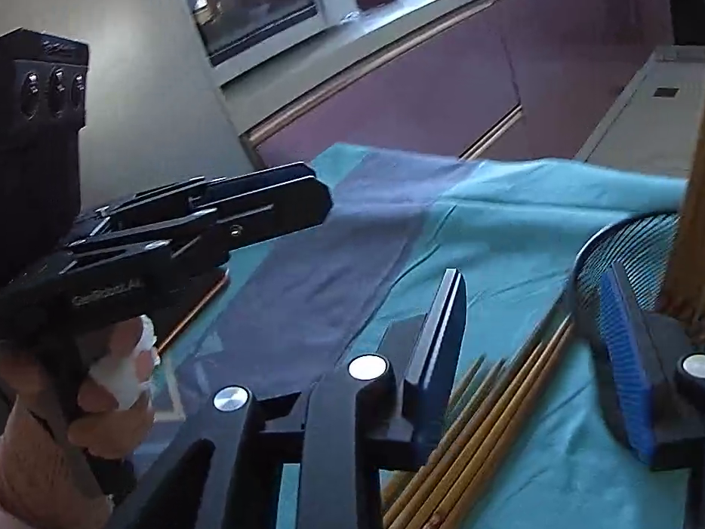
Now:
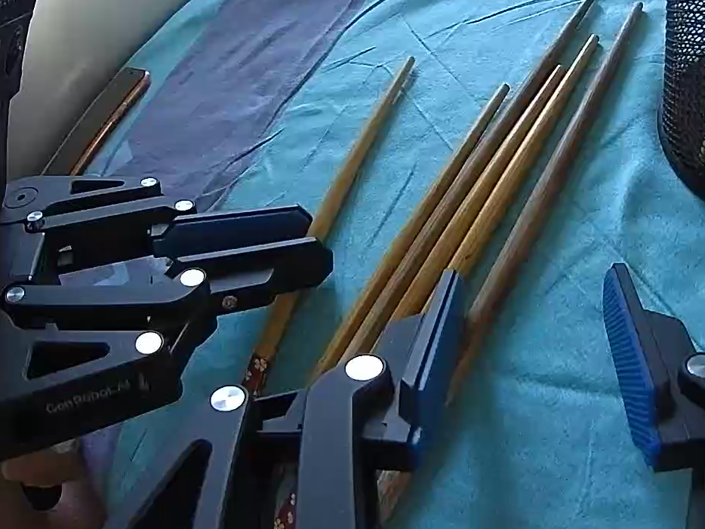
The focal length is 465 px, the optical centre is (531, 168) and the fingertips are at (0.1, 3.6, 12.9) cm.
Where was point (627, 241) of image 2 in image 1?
[567, 464]
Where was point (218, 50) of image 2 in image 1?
[291, 273]
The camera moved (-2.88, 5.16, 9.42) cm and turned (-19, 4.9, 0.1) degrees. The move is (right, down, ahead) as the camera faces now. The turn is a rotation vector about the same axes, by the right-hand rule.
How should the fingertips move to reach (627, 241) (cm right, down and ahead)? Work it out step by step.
In image 1: (567, 464)
Lens distortion: large, but it mostly cancels out here
With the camera's turn undone = (567, 464) rotated by (19, -4.9, -0.1) degrees = (525, 279)
Disparity in x = 525 - 627 = -102 px
Pixels from centre = 525 - 531 = -6 px
Depth = (focal length × move right - pixels from centre × move ahead) / disparity = (465 × (-2.88) - (-6) × 9.42) / (-102) = (-1339.2 - (-56.52)) / (-102) = -1282.68 / (-102) = 12.6 cm
Right of the camera = (x - centre x) × depth / focal length = (627 - 531) × 12.6 / 465 = 2.6 cm
Down from the camera = (y - centre y) × depth / focal length = (241 - 168) × 12.6 / 465 = 2.0 cm
Offset = (right, down, depth) - fingertips = (2.6, 2.0, 12.6) - (0.1, 3.6, 12.9) = (2.5, -1.6, -0.3) cm
Would closing now pinch that exact spot? maybe
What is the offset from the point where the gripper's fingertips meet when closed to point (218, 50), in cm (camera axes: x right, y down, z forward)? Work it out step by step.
In image 1: (291, 273)
Lens distortion: too large to triangulate
Depth by eye ≈ 24.7 cm
Right of the camera ≈ -20.5 cm
Down from the camera ≈ -7.7 cm
Offset = (right, down, depth) - fingertips = (-20.5, -7.7, 24.7) - (0.1, 3.6, 12.9) = (-20.6, -11.3, 11.8) cm
Would closing now pinch that exact spot? no
